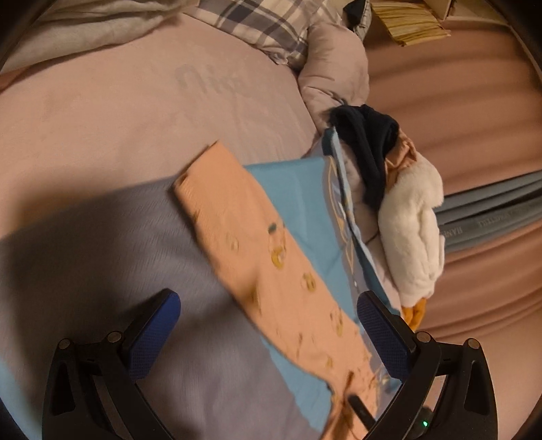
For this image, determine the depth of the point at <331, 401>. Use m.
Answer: 0.217 metres
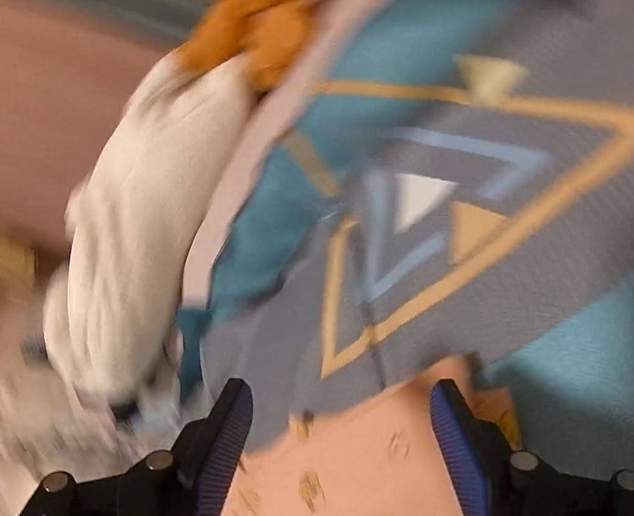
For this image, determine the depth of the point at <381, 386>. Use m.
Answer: 0.194 metres
